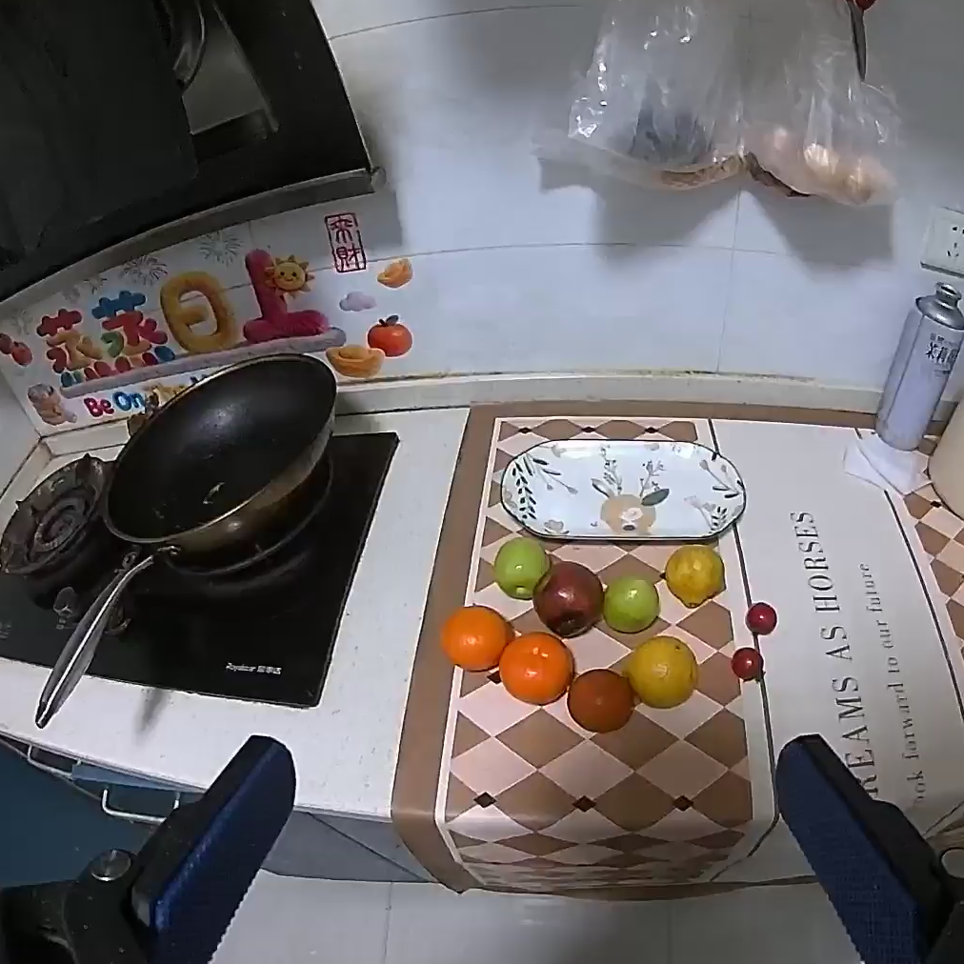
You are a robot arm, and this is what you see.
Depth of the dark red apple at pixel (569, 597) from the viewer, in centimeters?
approx. 52.9 cm
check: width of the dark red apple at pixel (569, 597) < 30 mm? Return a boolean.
false
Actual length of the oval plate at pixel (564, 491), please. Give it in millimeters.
approx. 281 mm
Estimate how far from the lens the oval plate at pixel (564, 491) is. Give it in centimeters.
approx. 68.0 cm
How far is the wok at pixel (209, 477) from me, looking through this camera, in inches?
approx. 26.1 in
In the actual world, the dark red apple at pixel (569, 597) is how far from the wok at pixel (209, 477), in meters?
approx. 0.490 m
